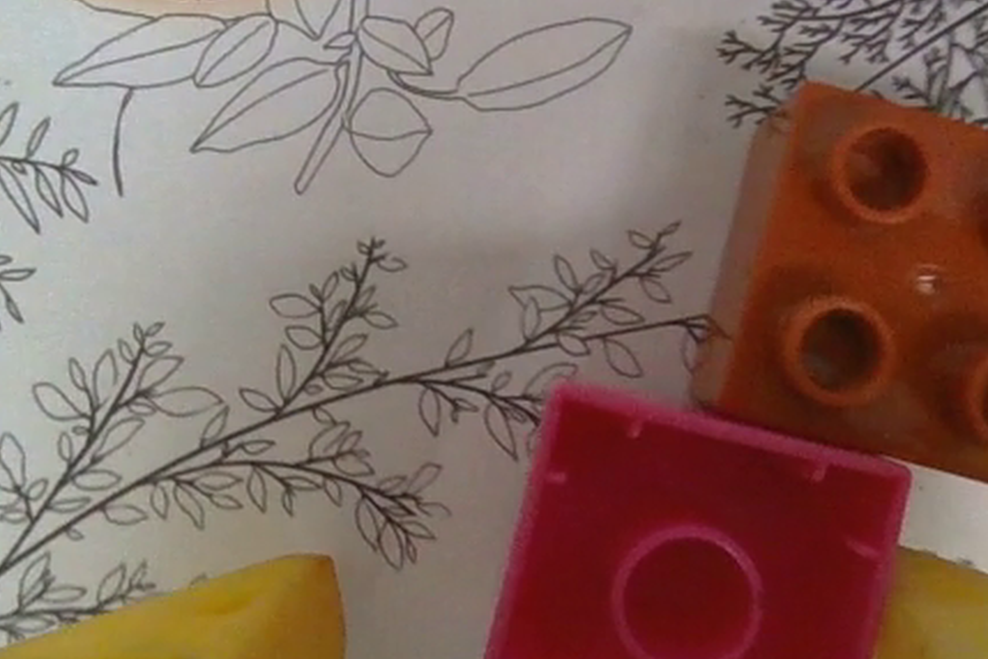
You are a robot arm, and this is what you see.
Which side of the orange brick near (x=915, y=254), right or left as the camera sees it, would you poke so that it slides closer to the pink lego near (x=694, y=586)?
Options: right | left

right

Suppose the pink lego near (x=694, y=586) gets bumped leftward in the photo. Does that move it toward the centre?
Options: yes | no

yes

